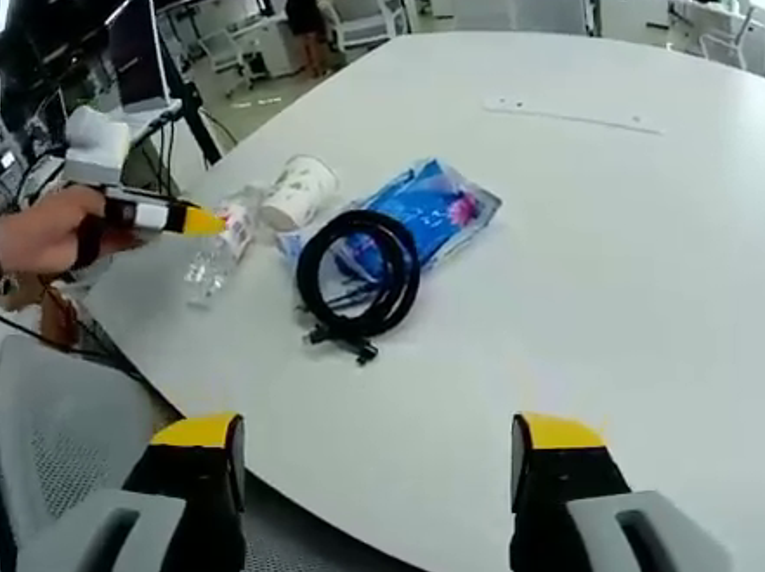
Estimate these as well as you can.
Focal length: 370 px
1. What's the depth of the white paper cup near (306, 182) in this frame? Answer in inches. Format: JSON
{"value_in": 15.8}
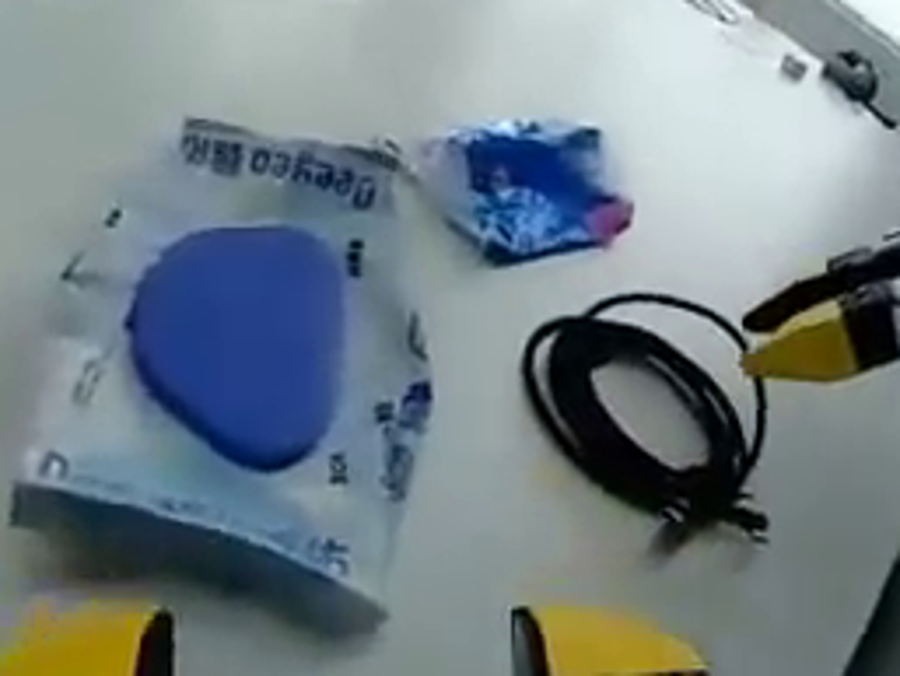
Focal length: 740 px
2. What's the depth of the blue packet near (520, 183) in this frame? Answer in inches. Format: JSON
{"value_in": 15.9}
